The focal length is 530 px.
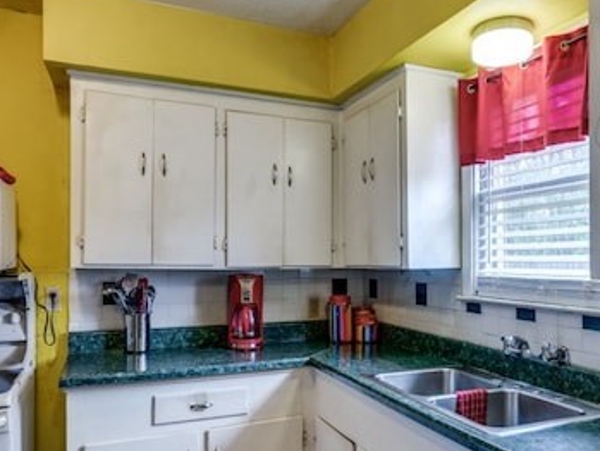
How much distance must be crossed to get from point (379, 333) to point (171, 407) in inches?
44.3

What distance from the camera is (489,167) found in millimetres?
2147

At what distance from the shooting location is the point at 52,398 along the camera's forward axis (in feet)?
8.05

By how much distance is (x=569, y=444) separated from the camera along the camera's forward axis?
116 centimetres

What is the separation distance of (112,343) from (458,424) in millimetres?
1760

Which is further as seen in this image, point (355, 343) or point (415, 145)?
point (355, 343)

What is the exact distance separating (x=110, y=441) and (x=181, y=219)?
37.9 inches

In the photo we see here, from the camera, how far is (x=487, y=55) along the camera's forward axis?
1774 mm

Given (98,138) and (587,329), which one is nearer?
(587,329)

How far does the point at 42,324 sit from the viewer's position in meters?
2.45

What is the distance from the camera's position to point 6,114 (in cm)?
252

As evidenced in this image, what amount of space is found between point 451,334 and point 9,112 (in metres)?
2.18

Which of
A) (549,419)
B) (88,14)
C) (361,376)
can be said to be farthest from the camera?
(88,14)

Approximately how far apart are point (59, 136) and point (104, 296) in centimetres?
76

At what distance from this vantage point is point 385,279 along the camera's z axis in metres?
2.79

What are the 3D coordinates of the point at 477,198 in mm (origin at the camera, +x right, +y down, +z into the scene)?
(756, -109, 2196)

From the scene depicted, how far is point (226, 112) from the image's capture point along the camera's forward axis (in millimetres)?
2577

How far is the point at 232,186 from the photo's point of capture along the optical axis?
2.56m

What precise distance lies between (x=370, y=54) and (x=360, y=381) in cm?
136

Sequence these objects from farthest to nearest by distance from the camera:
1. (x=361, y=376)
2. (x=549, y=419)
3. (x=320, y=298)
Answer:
(x=320, y=298), (x=361, y=376), (x=549, y=419)

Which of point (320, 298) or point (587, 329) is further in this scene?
point (320, 298)

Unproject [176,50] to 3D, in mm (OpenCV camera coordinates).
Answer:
(-525, -750, 2438)

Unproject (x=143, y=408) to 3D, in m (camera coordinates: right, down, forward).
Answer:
(-0.60, 0.72, 2.08)
